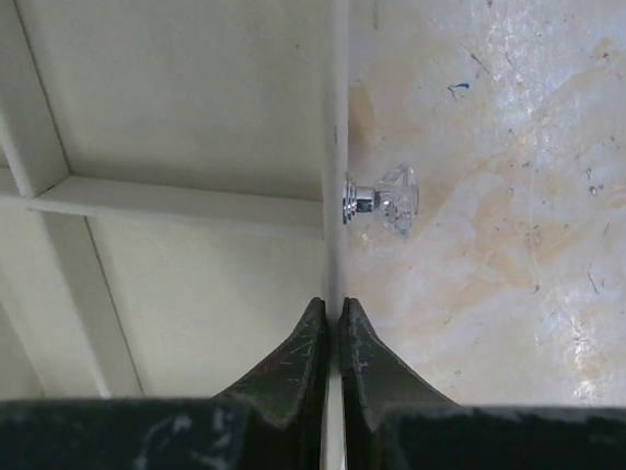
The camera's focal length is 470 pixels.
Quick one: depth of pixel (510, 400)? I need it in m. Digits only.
0.205
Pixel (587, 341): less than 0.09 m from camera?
no
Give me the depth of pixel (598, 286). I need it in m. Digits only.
0.175
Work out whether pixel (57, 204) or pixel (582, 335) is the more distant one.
pixel (582, 335)
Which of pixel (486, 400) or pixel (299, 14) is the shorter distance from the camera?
pixel (299, 14)
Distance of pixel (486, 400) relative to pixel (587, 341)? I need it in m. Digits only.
0.051
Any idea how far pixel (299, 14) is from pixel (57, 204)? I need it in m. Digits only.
0.085
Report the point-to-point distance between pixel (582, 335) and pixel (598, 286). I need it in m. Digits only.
0.024
